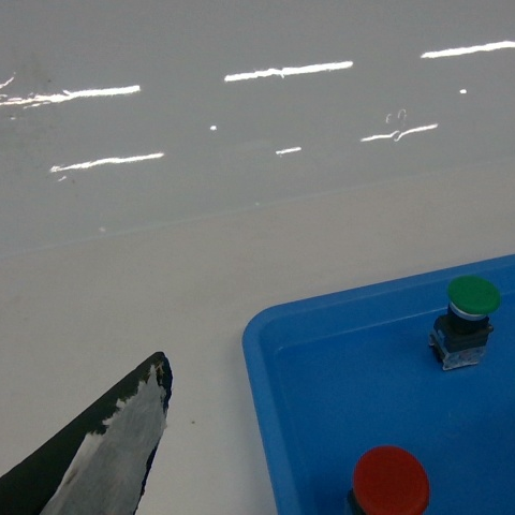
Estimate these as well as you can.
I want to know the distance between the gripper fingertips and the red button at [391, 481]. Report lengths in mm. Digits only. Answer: 143
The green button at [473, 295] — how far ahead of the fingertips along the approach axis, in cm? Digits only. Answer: 18.1
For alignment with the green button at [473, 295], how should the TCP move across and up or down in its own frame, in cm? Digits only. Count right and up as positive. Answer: (10.5, -10.6)
